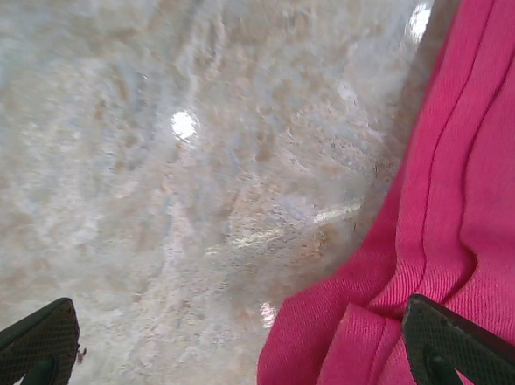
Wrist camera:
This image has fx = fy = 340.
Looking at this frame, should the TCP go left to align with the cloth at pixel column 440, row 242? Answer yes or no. no
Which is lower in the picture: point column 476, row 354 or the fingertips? point column 476, row 354
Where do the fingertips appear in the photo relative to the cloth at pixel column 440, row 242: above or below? below
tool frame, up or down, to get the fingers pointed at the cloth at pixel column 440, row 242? down
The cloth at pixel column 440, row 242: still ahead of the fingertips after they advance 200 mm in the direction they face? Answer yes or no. no
